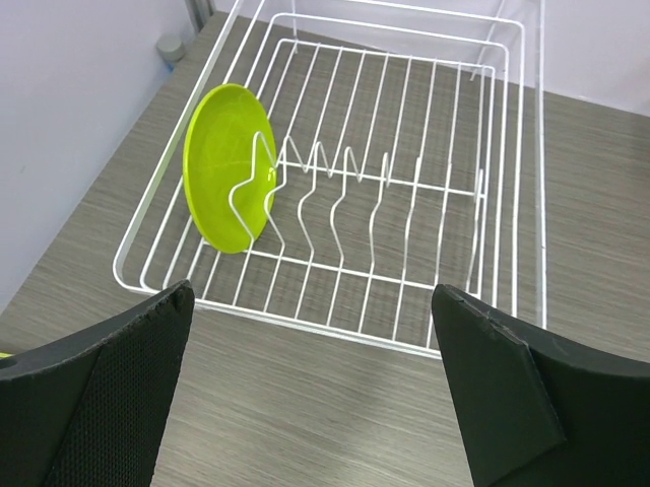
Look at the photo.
the spot at pixel (x=553, y=406)–the spot at pixel (x=298, y=30) distance (centimetres): 56
the spot at pixel (x=93, y=146) depth (centimetres): 47
the spot at pixel (x=493, y=140) distance from lens (centimetres): 47
depth reading for the spot at pixel (x=313, y=232) (centimetres): 42
the spot at pixel (x=553, y=406) z distance from camera (centimetres): 8
point-to-point distance the spot at pixel (x=493, y=140)–the spot at pixel (x=313, y=232) (centimetres): 24
the spot at pixel (x=337, y=211)–the spot at pixel (x=93, y=146) distance (centimetres): 30
